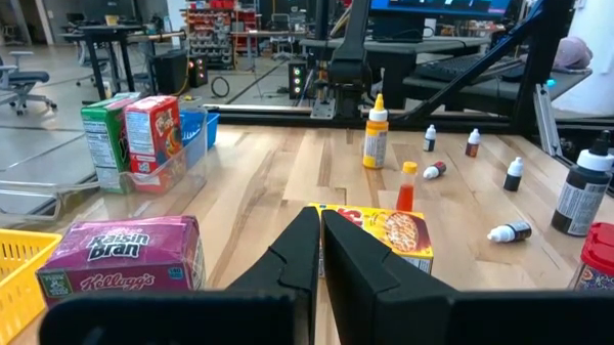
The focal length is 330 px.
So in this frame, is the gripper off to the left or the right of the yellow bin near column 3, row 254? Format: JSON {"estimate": "right"}
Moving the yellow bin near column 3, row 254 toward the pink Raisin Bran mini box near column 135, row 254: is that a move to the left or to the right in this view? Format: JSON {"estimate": "right"}
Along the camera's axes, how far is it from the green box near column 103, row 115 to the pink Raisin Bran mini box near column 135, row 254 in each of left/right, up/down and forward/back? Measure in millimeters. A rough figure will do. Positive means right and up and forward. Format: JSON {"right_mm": 161, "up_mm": -113, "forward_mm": -255}
